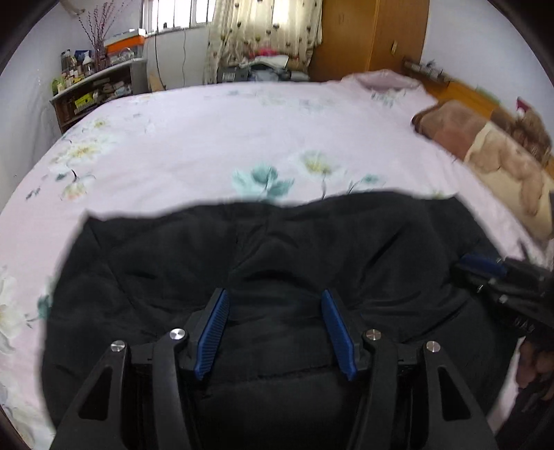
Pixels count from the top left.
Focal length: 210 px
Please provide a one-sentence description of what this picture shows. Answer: A black quilted, puffy garment lies on a bed covered with a pale floral sheet, with black and blue gripper fingers in the foreground and a window and shelf in the background.
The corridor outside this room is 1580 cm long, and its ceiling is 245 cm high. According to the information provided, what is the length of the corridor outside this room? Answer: It is 1580 cm.
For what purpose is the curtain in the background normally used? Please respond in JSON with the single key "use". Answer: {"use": "covering a window to block light and provide privacy"}
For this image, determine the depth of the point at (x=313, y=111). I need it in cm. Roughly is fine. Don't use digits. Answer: Fifty-seven centimetres
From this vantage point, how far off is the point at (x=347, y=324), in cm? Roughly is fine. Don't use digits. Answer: Eight centimetres
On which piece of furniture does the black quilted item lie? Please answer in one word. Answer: Bed
